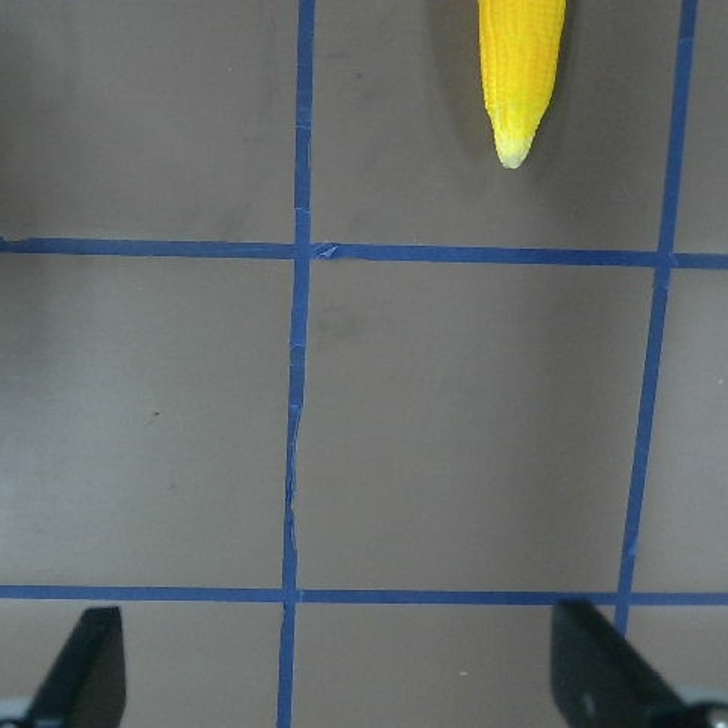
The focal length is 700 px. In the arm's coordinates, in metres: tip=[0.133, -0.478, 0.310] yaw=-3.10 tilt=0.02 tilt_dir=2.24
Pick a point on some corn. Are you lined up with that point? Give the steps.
Corn: at (517, 29)
Spot straight below the gripper: (295, 400)
Error right in the image ≈ 0.127 m
Error up in the image ≈ 0.218 m
Image right, in the arm's axes = (cos(yaw), sin(yaw)) = (cos(-3.10), sin(-3.10)) = (-0.999, -0.042)
Image up, in the arm's axes = (-sin(yaw), cos(yaw)) = (0.042, -0.999)
Move = error right · image right + error up · image up = 0.127 · (-0.999, -0.042) + 0.218 · (0.042, -0.999) = (-0.118, -0.223) m
Goal = tip + move = (0.133, -0.478) + (-0.118, -0.223) = (0.015, -0.701) m
Distance to move = √((-0.118)² + (-0.223)²) = 0.252 m
Lined up (within 0.02 m)? 0.252 ≥ 0.02, so no
